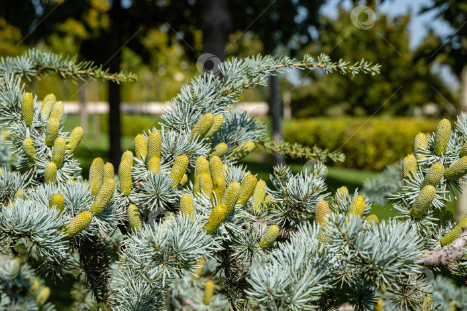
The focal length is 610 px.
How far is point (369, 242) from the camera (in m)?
0.675
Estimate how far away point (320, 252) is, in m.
0.681
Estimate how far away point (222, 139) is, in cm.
74.9
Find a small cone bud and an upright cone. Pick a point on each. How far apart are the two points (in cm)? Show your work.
Small cone bud: at (200, 171), depth ≈ 70.7 cm
Upright cone: at (442, 137), depth ≈ 70.9 cm
Difference across the image ≈ 28.3 cm
Depth difference = 70.9 - 70.7 = 0.2 cm
Straight-line distance = √(difference across the image² + depth difference²) = √(28.3² + 0.2²) = 28.3 cm
